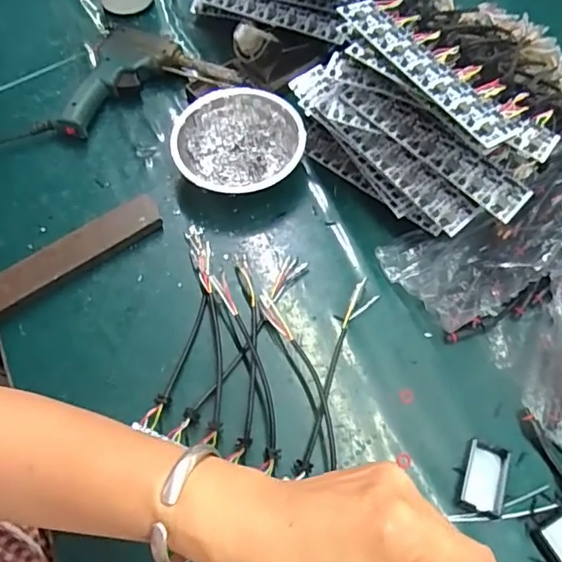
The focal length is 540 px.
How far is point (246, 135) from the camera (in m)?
0.533
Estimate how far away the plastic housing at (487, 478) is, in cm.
41.7
